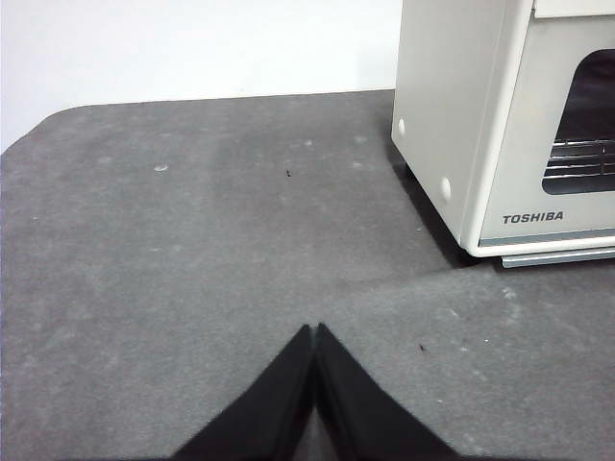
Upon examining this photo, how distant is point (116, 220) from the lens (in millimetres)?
398

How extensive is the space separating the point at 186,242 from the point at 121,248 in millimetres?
52

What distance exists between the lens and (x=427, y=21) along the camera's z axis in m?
0.337

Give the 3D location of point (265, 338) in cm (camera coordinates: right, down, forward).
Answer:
(-3.1, 6.8, 27.7)

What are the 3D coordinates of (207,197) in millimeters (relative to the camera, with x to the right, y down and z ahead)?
(-106, -33, 432)

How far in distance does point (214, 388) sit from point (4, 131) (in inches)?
25.14

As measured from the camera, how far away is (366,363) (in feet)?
0.852

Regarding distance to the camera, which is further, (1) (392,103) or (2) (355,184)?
(1) (392,103)

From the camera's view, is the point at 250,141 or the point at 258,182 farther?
the point at 250,141

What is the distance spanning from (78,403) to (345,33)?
605 mm

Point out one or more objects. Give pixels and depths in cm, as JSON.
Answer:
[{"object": "bare table", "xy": [193, 241], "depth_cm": 36.8}]

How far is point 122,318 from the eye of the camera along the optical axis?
0.295 m

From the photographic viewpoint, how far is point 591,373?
0.824 feet

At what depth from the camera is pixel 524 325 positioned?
0.928 feet

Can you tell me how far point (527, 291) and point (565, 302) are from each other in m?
0.024

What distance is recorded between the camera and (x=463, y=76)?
27.9cm

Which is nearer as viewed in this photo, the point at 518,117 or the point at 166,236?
the point at 518,117

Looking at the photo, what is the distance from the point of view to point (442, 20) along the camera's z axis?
0.306m
